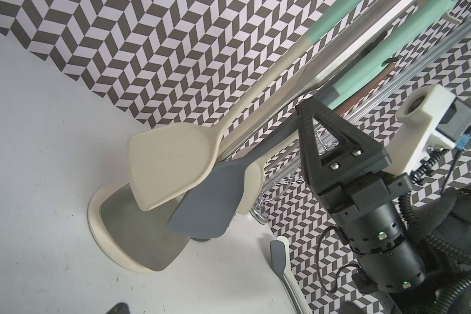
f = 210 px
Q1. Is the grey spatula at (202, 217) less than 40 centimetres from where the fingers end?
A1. yes

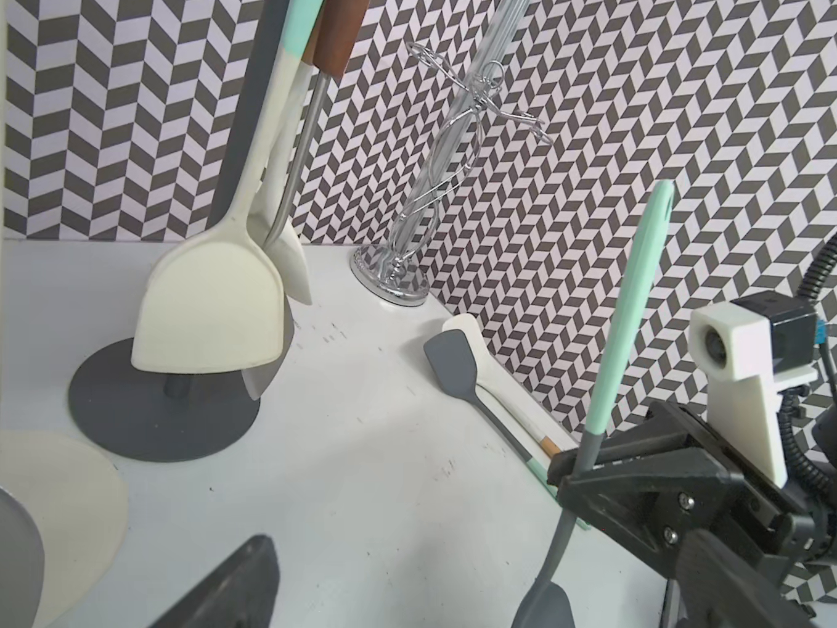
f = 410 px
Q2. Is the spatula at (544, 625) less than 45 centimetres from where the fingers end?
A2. yes

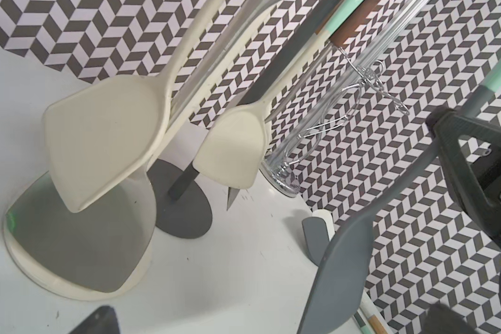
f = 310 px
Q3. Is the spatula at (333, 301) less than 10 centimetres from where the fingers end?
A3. no

